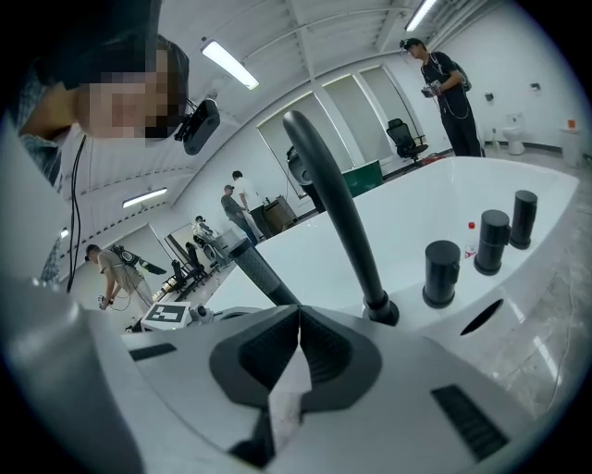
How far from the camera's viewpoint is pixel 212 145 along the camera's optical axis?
2763 mm

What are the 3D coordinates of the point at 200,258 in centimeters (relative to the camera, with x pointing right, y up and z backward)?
(-291.6, -68.3, -360.3)

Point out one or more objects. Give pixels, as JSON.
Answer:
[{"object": "rod", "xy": [259, 271]}]

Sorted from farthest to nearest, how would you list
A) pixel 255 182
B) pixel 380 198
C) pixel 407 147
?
pixel 255 182, pixel 407 147, pixel 380 198

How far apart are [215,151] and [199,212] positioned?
198.1 centimetres

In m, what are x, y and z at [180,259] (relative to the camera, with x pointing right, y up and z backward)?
(-3.513, -0.715, -3.396)

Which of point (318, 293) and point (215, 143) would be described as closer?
point (318, 293)

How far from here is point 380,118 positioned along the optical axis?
219.2 cm

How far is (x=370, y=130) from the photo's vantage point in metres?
2.413

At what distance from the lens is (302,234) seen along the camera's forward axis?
770 millimetres

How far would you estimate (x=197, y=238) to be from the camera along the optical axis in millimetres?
3080

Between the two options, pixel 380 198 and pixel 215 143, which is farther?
pixel 215 143

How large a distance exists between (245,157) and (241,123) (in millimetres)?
812

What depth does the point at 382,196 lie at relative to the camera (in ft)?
2.101

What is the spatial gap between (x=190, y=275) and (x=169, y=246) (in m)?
1.195

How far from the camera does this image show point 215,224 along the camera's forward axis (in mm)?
3916

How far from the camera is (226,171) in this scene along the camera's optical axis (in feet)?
10.561

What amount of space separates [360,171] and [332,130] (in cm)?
130.7
